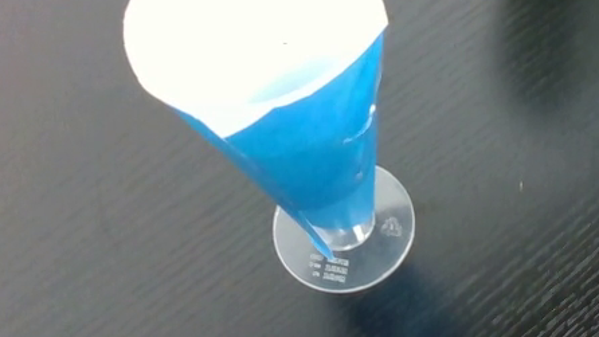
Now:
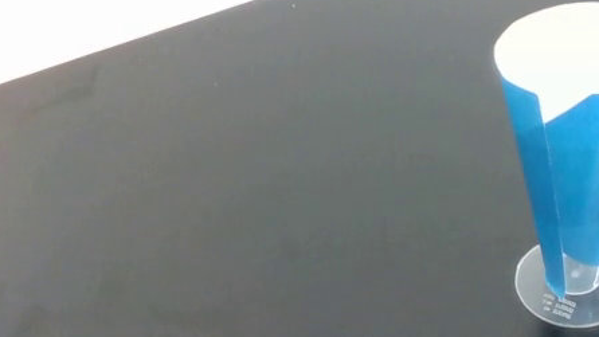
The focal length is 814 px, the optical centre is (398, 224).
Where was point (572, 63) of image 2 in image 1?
[242, 45]
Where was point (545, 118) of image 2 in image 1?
[223, 134]
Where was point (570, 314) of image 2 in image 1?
[344, 276]
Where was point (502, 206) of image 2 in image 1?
hidden
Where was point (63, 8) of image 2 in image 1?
out of view
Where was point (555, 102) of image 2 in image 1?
[227, 119]
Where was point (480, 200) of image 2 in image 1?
hidden
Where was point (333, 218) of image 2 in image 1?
[28, 187]
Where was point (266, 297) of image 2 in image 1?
out of view
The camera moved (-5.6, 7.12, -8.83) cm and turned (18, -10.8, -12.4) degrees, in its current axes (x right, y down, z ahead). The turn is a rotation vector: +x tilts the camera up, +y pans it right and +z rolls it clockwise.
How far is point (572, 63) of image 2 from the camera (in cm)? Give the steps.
In image 1: (242, 45)
Lens distortion: small
With the camera's turn undone = (242, 45) rotated by (-18, 10.8, 12.4) degrees = (412, 291)
Parallax in y = 291 − 63 = 228 px
Pixels from centre = 291 − 224 = 67 px
Depth = (focal length × move down − pixels from centre × move ahead) / parallax = (814 × 7.12 − 67 × (-8.83)) / 228 = (5795.68 − (-591.61)) / 228 = 6387.29 / 228 = 28.0 cm
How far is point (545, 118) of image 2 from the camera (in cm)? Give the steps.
In image 1: (223, 134)
Lens distortion: small
With the camera's turn undone = (223, 134) rotated by (-18, 10.8, 12.4) degrees = (374, 371)
Parallax in y = 371 − 118 = 253 px
Pixels from centre = 371 − 224 = 147 px
Depth = (focal length × move down − pixels from centre × move ahead) / parallax = (814 × 7.12 − 147 × (-8.83)) / 253 = (5795.68 − (-1298.01)) / 253 = 7093.69 / 253 = 28.0 cm
